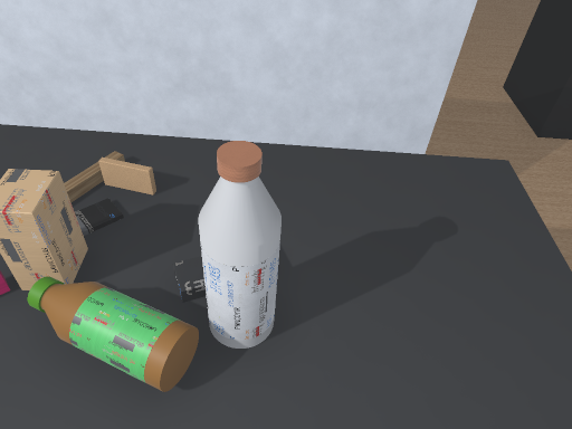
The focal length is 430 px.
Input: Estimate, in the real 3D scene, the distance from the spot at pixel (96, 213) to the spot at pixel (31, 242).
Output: Approx. 12.4 centimeters.
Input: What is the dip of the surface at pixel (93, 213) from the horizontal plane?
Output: Approx. 0°.
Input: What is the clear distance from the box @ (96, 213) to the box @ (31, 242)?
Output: Approx. 1.3 centimeters.
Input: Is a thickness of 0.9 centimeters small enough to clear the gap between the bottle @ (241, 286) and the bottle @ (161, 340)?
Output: Yes.
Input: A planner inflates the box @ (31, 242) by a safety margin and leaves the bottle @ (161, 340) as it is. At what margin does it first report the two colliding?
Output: Approx. 0.6 centimeters.
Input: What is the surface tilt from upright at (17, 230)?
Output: Approx. 0°.
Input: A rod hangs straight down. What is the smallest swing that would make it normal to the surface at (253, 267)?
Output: Approx. 90°.
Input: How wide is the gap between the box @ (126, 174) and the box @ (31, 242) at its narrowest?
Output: Approx. 10.3 centimeters.
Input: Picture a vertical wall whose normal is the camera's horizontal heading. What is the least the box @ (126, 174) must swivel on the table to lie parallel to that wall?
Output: Approx. 14°.
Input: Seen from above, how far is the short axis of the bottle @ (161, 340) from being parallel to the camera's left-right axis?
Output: Approx. 69°.
